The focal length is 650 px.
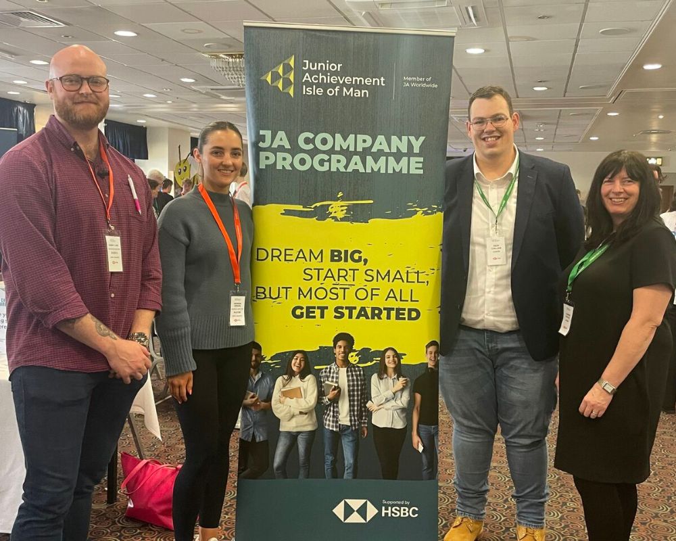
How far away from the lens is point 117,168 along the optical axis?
185 centimetres

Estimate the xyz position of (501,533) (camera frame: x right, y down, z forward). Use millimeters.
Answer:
(666, 1069, 2625)

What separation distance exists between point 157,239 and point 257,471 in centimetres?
81

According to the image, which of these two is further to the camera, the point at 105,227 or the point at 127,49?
the point at 127,49

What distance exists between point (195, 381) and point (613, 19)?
5.13m

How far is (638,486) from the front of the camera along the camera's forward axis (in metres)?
3.21

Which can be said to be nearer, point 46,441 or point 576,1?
point 46,441

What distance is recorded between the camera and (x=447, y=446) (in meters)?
3.70

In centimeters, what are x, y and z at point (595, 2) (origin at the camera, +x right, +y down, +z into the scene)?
(201, -209, 504)

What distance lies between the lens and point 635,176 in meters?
1.91

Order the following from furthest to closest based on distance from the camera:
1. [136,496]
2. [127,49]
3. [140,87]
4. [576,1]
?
1. [140,87]
2. [127,49]
3. [576,1]
4. [136,496]

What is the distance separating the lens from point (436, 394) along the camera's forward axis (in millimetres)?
2086

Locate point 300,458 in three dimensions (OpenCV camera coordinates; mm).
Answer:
(-121, 605, 2086)

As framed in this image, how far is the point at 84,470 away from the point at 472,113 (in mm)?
1629

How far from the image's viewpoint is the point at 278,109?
2.00 m

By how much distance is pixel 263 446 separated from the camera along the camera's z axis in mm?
2090

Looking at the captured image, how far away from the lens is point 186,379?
1917mm

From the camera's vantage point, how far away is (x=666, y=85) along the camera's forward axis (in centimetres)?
847

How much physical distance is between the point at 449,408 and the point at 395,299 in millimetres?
605

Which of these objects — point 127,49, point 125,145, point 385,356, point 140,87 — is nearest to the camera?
point 385,356

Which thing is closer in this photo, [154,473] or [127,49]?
[154,473]

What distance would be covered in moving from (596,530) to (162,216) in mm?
1627

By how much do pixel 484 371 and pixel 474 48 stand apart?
206 inches
